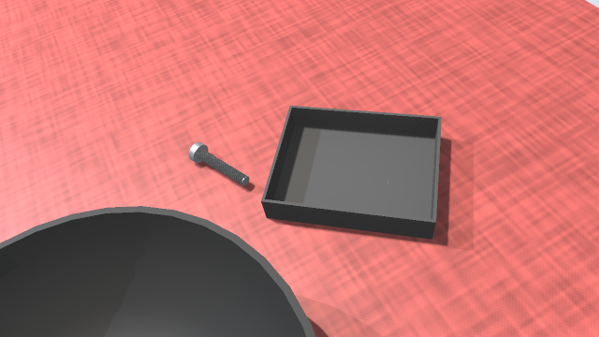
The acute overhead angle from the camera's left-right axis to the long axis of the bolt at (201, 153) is 38 deg.
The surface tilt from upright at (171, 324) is 60 deg.
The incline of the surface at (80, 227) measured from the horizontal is 69 deg.
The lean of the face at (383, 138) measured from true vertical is 90 deg.
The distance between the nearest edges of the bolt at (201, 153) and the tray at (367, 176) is 1.4 centimeters.
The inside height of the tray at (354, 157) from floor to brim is 1.5 centimeters.
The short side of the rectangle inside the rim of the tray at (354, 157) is 6.2 centimeters.
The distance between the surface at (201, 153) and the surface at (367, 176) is 9.3 centimeters.
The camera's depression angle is 53 deg.
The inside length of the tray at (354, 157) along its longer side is 8.1 centimeters.
